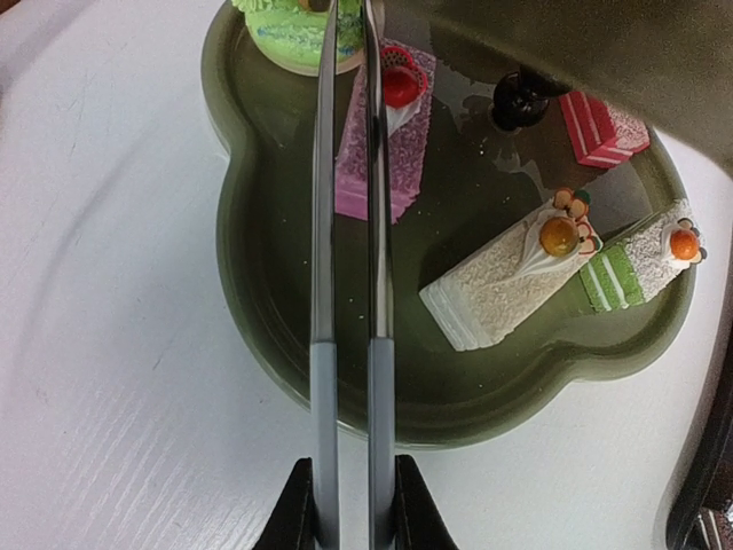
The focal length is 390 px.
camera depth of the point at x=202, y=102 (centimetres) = 15.5
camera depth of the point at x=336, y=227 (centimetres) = 14.8
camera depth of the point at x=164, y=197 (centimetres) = 14.5
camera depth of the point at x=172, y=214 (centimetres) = 14.4
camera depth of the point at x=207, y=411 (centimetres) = 13.3
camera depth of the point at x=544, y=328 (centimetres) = 15.3
